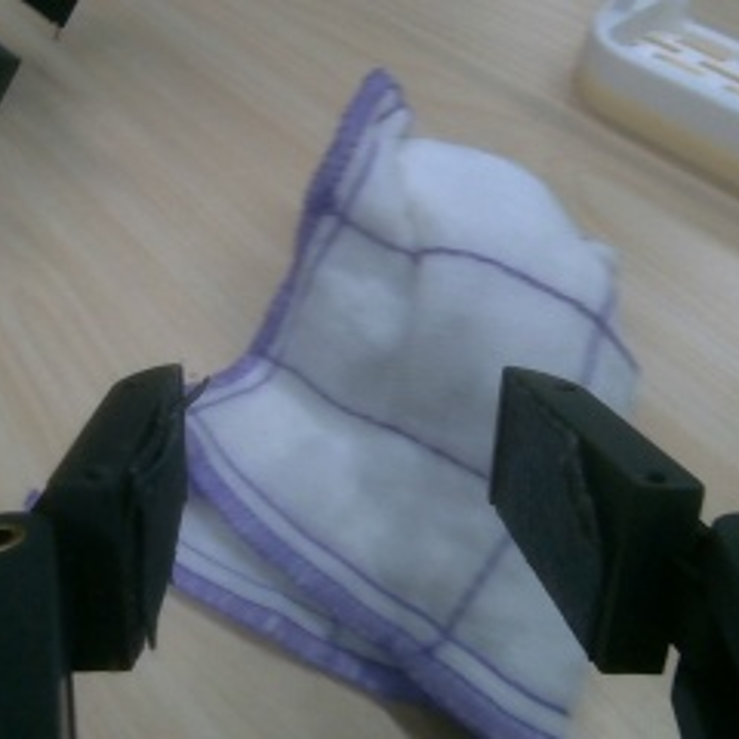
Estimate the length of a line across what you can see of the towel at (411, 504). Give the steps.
Actual span ≈ 11.8 cm
Opposite edges: (327, 666), (563, 213)
Span in pixels = √((563 − 327)² + (666 − 213)²) = 511 px
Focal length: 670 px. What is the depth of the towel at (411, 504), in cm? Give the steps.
Depth = focal length × actual span ÷ span in pixels = 670 × 11.8 ÷ 511 = 15.5 cm
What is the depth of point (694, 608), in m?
0.068
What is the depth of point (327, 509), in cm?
16.0
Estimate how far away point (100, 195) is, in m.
0.247
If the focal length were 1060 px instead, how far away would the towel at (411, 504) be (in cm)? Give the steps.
Depth = focal length × actual span ÷ span in pixels = 1060 × 11.8 ÷ 511 = 24.5 cm
